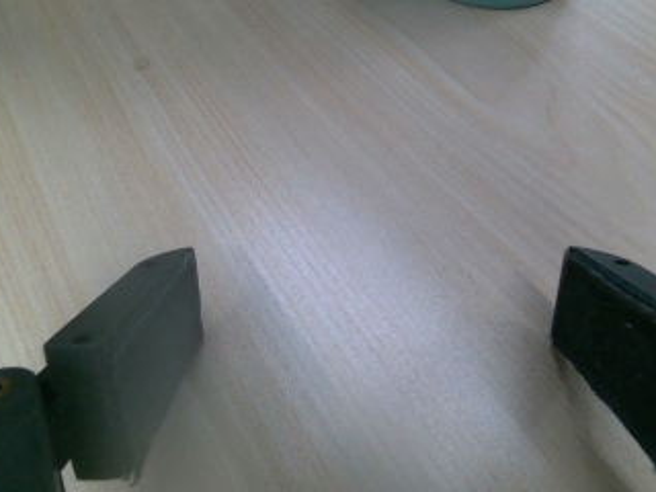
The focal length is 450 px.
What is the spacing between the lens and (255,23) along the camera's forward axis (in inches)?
6.18

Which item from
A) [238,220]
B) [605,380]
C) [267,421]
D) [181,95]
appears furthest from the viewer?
[181,95]

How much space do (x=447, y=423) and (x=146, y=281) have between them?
66 mm

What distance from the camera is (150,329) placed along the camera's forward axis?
7.1 centimetres

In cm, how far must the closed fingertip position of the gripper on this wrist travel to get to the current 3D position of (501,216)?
3.7

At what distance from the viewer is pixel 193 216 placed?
0.392ft

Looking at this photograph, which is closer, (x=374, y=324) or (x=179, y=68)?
(x=374, y=324)

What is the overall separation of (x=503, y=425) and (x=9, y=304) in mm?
117

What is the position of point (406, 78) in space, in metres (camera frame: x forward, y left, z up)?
(0.142, -0.025, 0.053)

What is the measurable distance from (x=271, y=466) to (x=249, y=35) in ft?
0.441

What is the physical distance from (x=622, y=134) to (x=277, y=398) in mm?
121

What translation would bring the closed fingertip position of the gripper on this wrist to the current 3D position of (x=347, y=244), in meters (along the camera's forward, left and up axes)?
(0.002, 0.006, 0.007)

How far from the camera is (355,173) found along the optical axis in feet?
0.409

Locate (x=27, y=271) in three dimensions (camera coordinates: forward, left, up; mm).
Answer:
(113, 75, -6)

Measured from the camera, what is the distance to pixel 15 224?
0.119 m

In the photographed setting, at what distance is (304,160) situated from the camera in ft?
0.418

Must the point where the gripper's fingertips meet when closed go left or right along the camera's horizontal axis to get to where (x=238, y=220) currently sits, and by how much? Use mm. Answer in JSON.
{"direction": "left", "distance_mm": 35}

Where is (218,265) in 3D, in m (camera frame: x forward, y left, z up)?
(0.112, 0.027, -0.005)

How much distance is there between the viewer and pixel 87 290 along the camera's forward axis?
110mm

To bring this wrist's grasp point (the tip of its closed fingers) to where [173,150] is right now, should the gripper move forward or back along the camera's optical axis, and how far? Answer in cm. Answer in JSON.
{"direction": "forward", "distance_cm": 1.8}

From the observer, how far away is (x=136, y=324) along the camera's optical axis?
2.65 inches

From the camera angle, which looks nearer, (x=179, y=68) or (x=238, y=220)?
(x=238, y=220)

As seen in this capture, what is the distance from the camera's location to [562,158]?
0.124 meters

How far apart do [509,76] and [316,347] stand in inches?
4.15

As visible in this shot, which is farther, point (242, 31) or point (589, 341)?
point (242, 31)

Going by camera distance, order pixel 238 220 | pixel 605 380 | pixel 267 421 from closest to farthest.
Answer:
pixel 605 380 → pixel 267 421 → pixel 238 220
